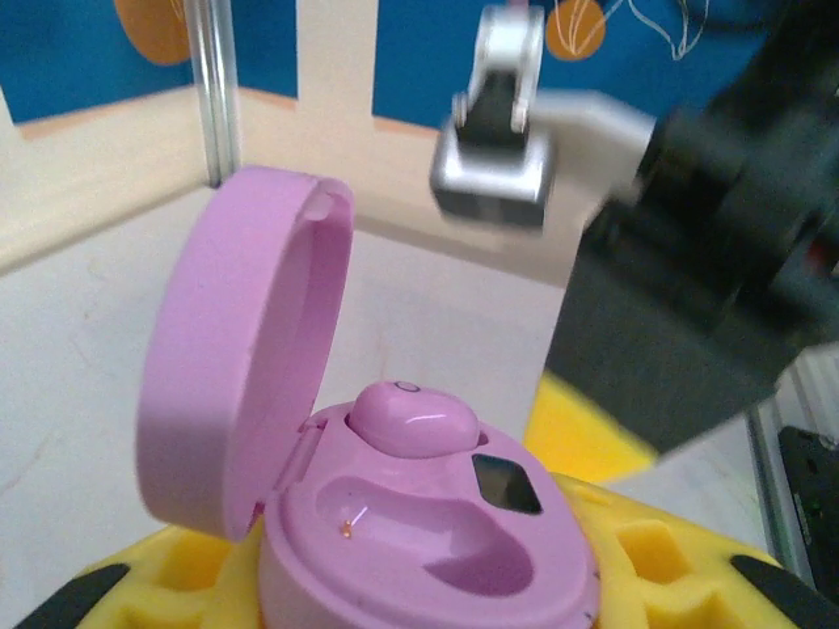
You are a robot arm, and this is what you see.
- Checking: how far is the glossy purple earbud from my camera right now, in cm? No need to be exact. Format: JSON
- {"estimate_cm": 8}
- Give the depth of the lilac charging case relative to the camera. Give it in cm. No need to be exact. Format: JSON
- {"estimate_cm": 6}
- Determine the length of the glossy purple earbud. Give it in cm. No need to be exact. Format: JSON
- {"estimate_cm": 2}
